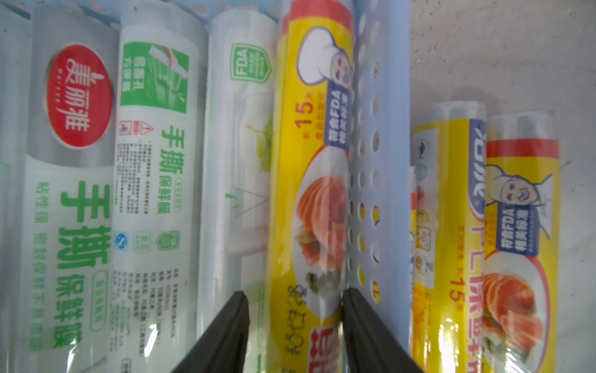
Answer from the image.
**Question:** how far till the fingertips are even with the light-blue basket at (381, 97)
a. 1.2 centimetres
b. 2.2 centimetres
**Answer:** b

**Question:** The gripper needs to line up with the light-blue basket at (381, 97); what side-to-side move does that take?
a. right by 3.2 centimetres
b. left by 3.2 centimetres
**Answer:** a

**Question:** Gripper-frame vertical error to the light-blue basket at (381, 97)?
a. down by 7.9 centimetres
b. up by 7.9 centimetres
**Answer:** b

